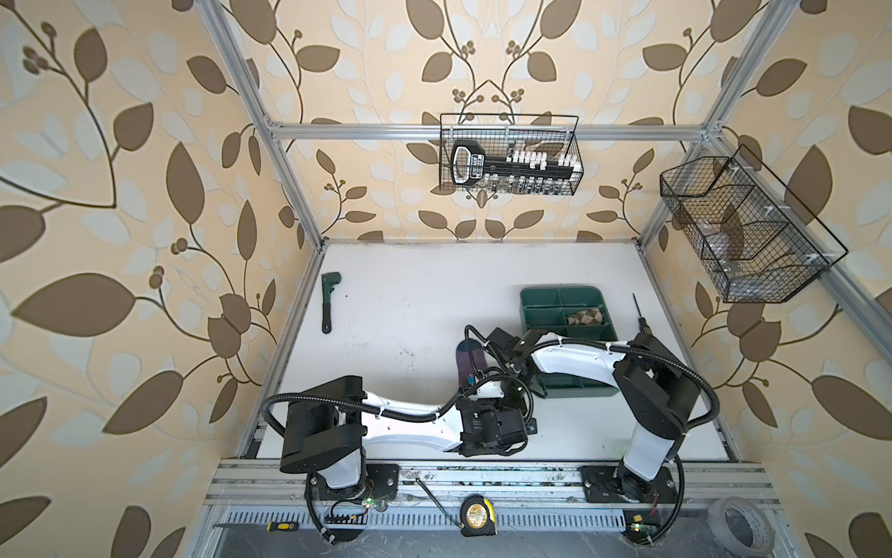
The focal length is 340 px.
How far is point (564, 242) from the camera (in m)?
1.234
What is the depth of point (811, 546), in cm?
66.6
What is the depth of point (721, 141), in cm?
88.3
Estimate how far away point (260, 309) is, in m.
0.931
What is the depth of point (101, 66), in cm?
53.2
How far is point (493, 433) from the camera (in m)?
0.601
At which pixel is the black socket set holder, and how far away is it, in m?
(469, 165), 0.851 m
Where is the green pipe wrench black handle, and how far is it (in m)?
(327, 278), 1.104 m
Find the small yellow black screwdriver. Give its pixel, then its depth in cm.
(271, 526), 69.4 cm
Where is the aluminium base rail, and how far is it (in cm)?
(429, 494), 73.5 cm
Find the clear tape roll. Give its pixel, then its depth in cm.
(764, 536), 66.8 cm
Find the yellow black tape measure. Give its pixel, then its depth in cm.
(478, 519), 68.1 cm
